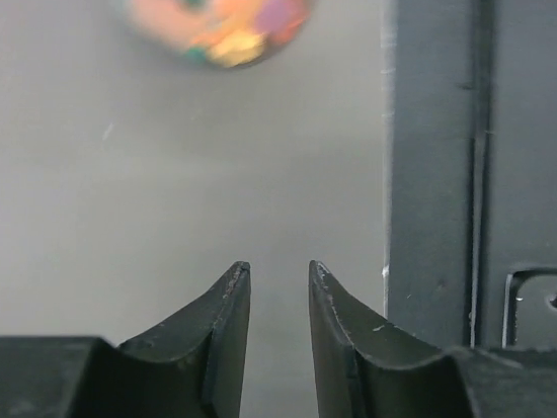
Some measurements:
depth from camera for pixel (510, 309)
I need it in millimetres. 162
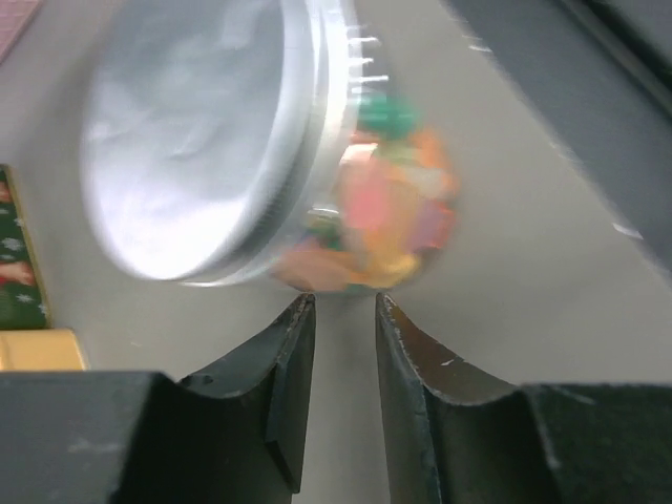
depth from camera for pixel (486, 36)
I need it in millimetres. 171
